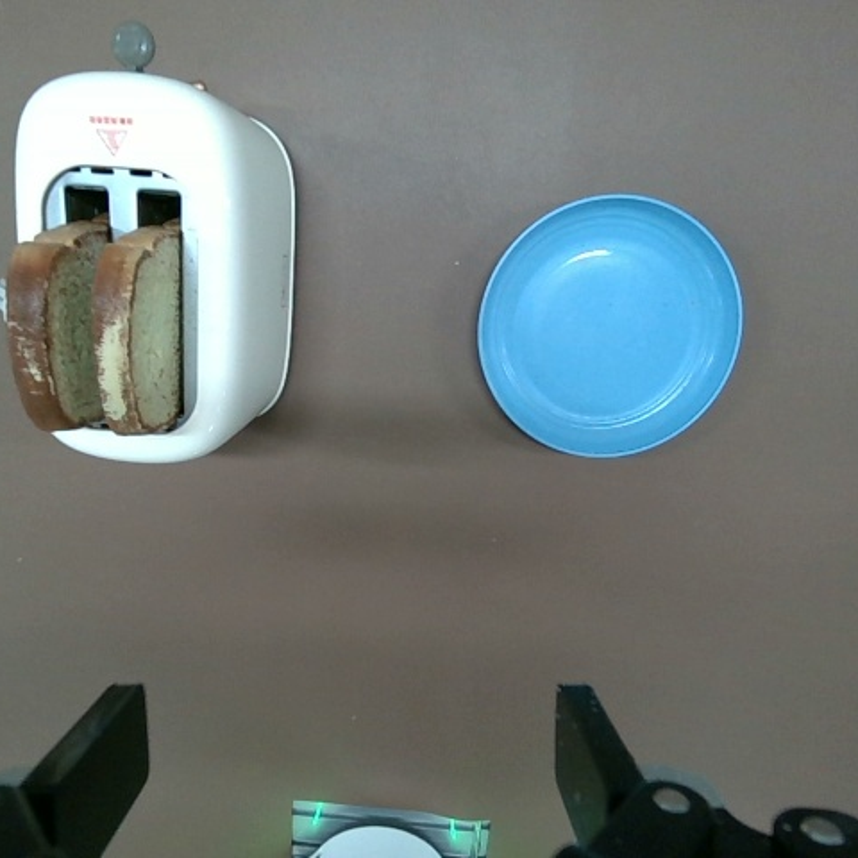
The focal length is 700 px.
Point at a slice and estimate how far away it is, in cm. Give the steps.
Location: (138, 269)
Edge pixels: (135, 232), (139, 434)
Size in pixels = sqrt((139 - 135)^2 + (434 - 232)^2) = 202 px
Physical size ≈ 10.3 cm
Distance from the camera = focal length * physical size / size in pixels = 700 * 10.3 / 202 = 35.7 cm
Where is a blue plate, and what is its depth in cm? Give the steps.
Location: (612, 304)
Edge pixels: (479, 326), (740, 326)
Size in pixels = 740 - 479 = 261 px
Physical size ≈ 19.7 cm
Distance from the camera = focal length * physical size / size in pixels = 700 * 19.7 / 261 = 52.8 cm
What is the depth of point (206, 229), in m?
0.386
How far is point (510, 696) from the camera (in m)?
0.636
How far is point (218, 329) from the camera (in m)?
0.402
